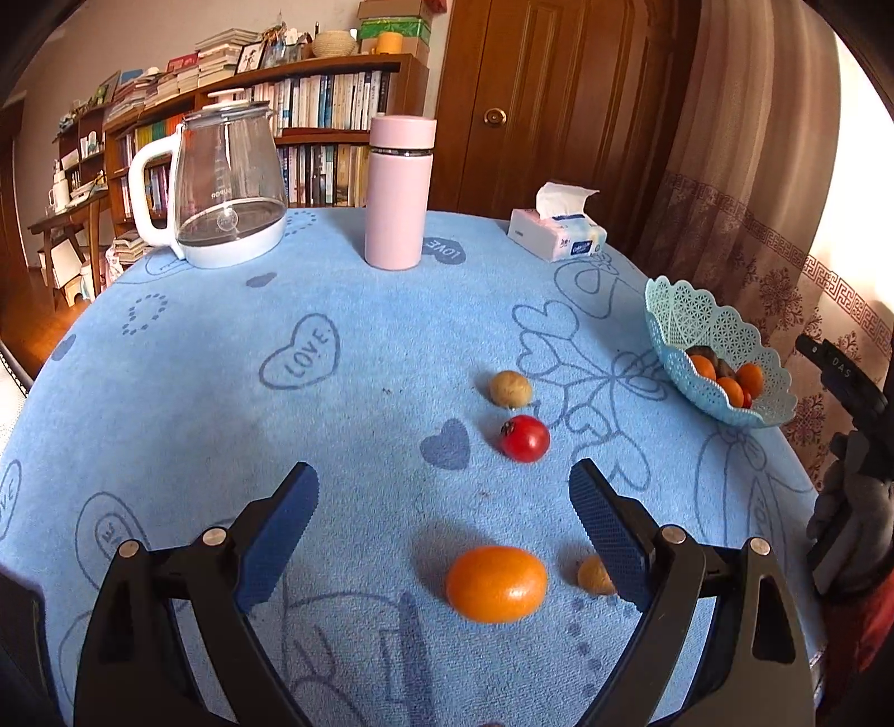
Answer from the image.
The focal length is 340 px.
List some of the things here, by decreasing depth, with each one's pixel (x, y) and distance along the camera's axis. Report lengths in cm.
1. book: [342, 171]; 94.7 cm
2. wooden bookshelf: [407, 85]; 69.9 cm
3. tissue box: [562, 237]; 40.9 cm
4. blue lace basket: [679, 316]; 34.0 cm
5. glass electric kettle: [228, 203]; 28.6 cm
6. pink thermos bottle: [400, 166]; 27.9 cm
7. small brown longan: [509, 389]; 21.9 cm
8. red cherry tomato: [524, 438]; 18.9 cm
9. small brown longan: [593, 576]; 13.3 cm

